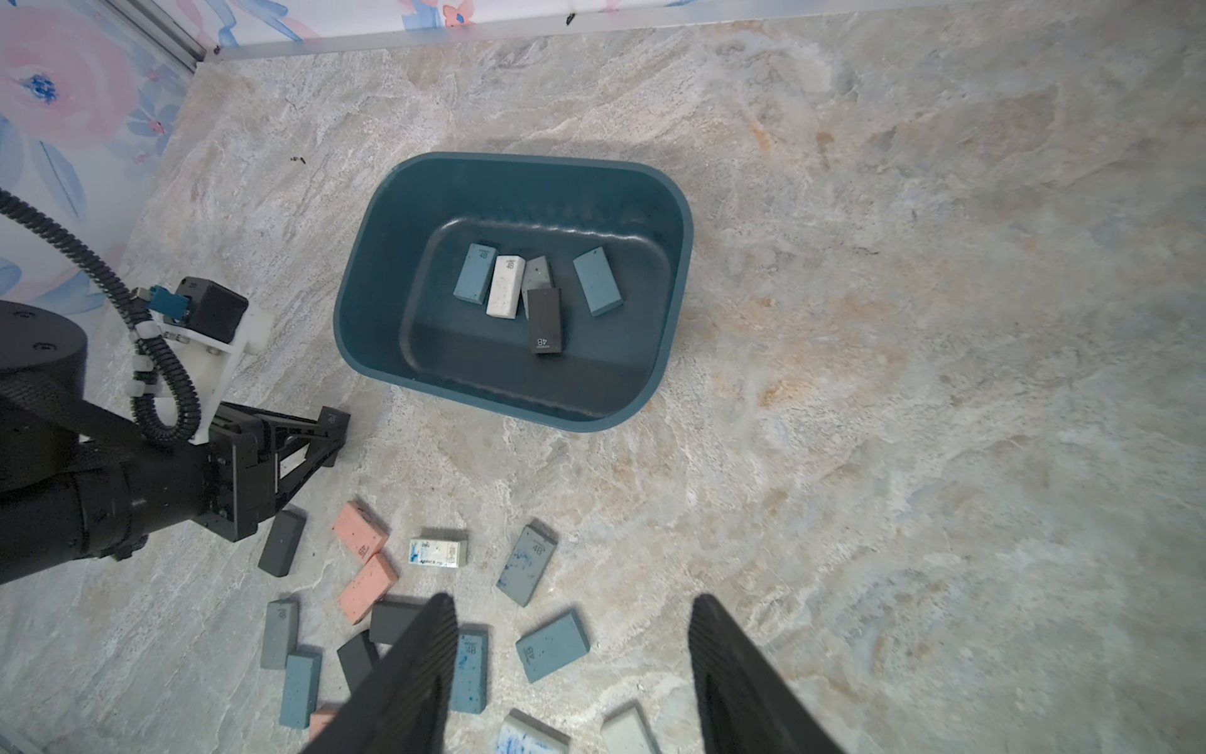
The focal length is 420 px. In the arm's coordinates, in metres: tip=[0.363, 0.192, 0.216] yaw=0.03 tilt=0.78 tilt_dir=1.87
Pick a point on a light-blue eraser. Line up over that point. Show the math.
Light-blue eraser: pixel (592, 265)
Where the gripper would land: (656, 545)
Error right in the picture ≈ -0.037 m
Error up in the picture ≈ 0.186 m
Picture right, in the arm's axes = (cos(yaw), sin(yaw)) = (cos(0.03), sin(0.03)) = (1.000, 0.030)
Picture up, in the arm's axes = (-sin(yaw), cos(yaw)) = (-0.030, 1.000)
Move = error right × picture right + error up × picture up = -0.037 × (1.000, 0.030) + 0.186 × (-0.030, 1.000) = (-0.043, 0.185) m
Goal = tip + move = (0.363, 0.192) + (-0.043, 0.185) = (0.320, 0.377) m
Length of the move = √((-0.043)² + 0.185²) = 0.190 m
Lined up to begin with (within 0.02 m)? 0.190 ≥ 0.02, so no
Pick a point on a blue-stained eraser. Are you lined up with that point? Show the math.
Blue-stained eraser: pixel (550, 648)
Where the gripper would land: (656, 545)
Error right in the picture ≈ -0.069 m
Error up in the picture ≈ -0.060 m
Picture right, in the arm's axes = (cos(yaw), sin(yaw)) = (cos(0.03), sin(0.03)) = (1.000, 0.030)
Picture up, in the arm's axes = (-sin(yaw), cos(yaw)) = (-0.030, 1.000)
Move = error right × picture right + error up × picture up = -0.069 × (1.000, 0.030) + (-0.060) × (-0.030, 1.000) = (-0.067, -0.062) m
Goal = tip + move = (0.363, 0.192) + (-0.067, -0.062) = (0.296, 0.130) m
Length of the move = √((-0.067)² + (-0.062)²) = 0.091 m
Lined up (within 0.02 m)? 0.091 ≥ 0.02, so no
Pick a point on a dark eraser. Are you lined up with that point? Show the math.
Dark eraser: pixel (291, 540)
Where the gripper would land: (656, 545)
Error right in the picture ≈ -0.294 m
Error up in the picture ≈ -0.003 m
Picture right, in the arm's axes = (cos(yaw), sin(yaw)) = (cos(0.03), sin(0.03)) = (1.000, 0.030)
Picture up, in the arm's axes = (-sin(yaw), cos(yaw)) = (-0.030, 1.000)
Move = error right × picture right + error up × picture up = -0.294 × (1.000, 0.030) + (-0.003) × (-0.030, 1.000) = (-0.294, -0.012) m
Goal = tip + move = (0.363, 0.192) + (-0.294, -0.012) = (0.069, 0.180) m
Length of the move = √((-0.294)² + (-0.012)²) = 0.294 m
Lined up (within 0.02 m)? 0.294 ≥ 0.02, so no
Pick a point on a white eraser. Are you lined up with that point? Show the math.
White eraser: pixel (509, 268)
Where the gripper would land: (656, 545)
Error right in the picture ≈ -0.101 m
Error up in the picture ≈ 0.188 m
Picture right, in the arm's axes = (cos(yaw), sin(yaw)) = (cos(0.03), sin(0.03)) = (1.000, 0.030)
Picture up, in the arm's axes = (-sin(yaw), cos(yaw)) = (-0.030, 1.000)
Move = error right × picture right + error up × picture up = -0.101 × (1.000, 0.030) + 0.188 × (-0.030, 1.000) = (-0.107, 0.185) m
Goal = tip + move = (0.363, 0.192) + (-0.107, 0.185) = (0.256, 0.377) m
Length of the move = √((-0.107)² + 0.185²) = 0.214 m
Lined up (within 0.02 m)? 0.214 ≥ 0.02, so no
